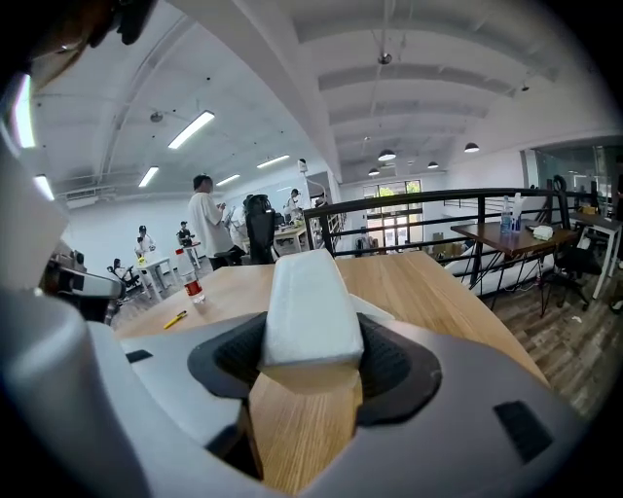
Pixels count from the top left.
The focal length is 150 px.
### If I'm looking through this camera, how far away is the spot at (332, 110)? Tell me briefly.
About 2.97m.

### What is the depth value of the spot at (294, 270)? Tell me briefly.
The spot at (294, 270) sits about 0.11m away.

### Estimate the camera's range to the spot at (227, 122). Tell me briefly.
2.80m or so.

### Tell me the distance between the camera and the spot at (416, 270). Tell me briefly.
That's 0.44m.

